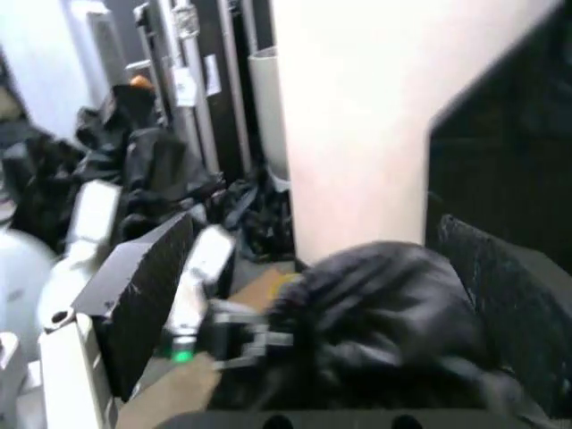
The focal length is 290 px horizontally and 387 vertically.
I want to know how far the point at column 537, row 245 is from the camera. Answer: 38.3 cm.
